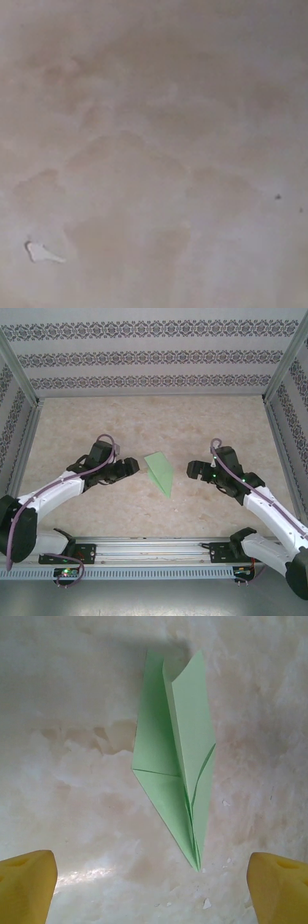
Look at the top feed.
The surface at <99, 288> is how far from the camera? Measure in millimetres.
Looks like 226 millimetres.

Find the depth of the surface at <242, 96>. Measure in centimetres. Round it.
Its depth is about 22 centimetres.

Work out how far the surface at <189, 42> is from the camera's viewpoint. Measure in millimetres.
I'd estimate 225 millimetres.

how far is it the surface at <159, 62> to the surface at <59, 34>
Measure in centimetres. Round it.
Roughly 4 centimetres.

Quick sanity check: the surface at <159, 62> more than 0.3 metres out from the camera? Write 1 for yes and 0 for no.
0

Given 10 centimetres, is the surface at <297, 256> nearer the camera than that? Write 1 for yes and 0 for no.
0

